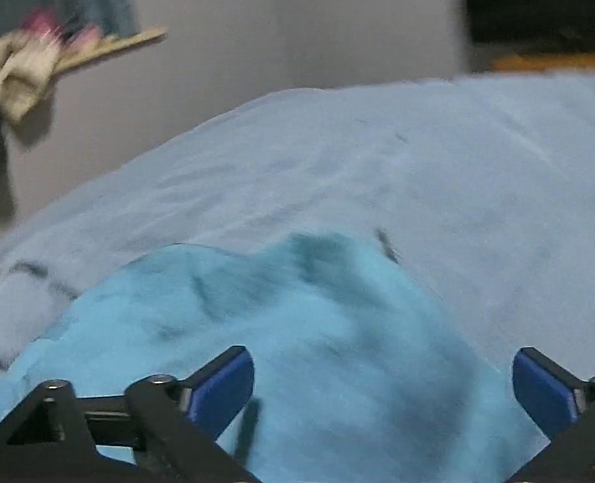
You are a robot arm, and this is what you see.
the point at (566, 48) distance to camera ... 1.47 meters
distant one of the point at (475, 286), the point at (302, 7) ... the point at (302, 7)
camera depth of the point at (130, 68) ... 1.99 meters
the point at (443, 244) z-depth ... 0.41 meters
